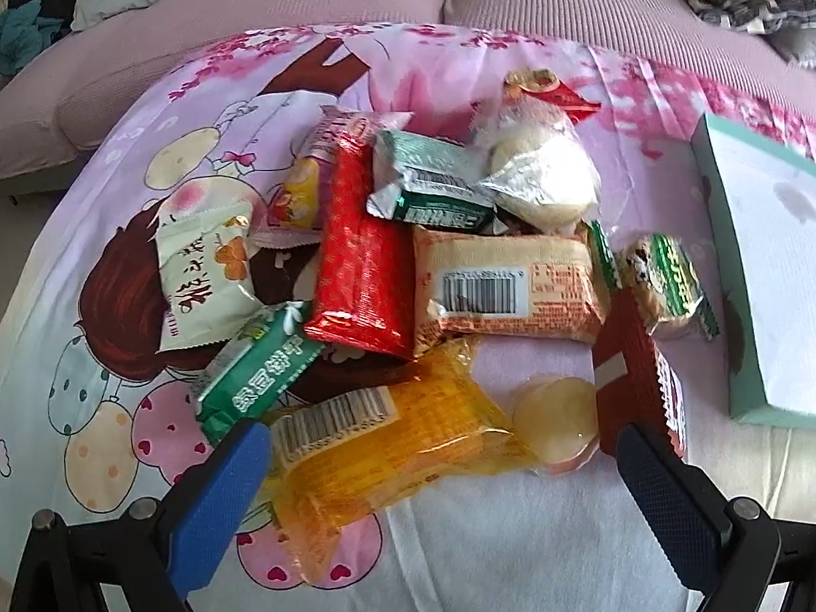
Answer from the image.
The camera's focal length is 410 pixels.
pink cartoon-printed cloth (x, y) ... (509, 579)
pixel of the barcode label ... (509, 280)
